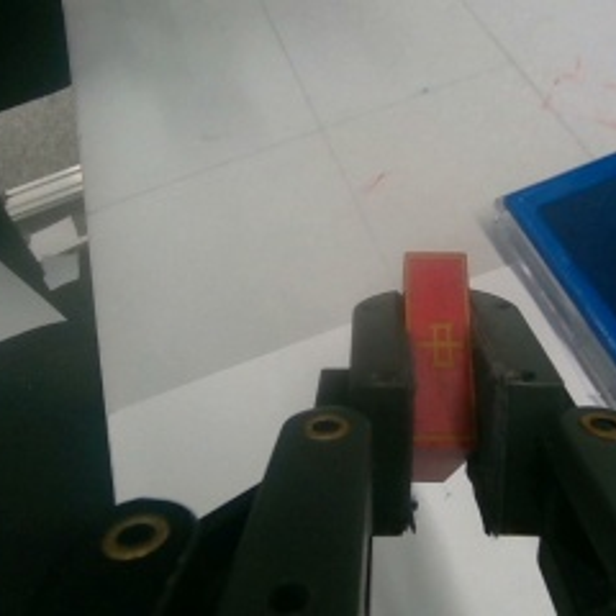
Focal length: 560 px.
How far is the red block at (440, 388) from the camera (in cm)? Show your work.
Actual span ≈ 3.9 cm
Opposite edges: (435, 251), (444, 477)
Span in pixels = sqrt((444 - 435)^2 + (477 - 251)^2) = 226 px
Distance = focal length * actual span / span in pixels = 560 * 3.9 / 226 = 9.7 cm
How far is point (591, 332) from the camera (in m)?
0.16
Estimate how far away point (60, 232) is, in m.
1.20
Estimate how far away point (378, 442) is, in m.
0.08
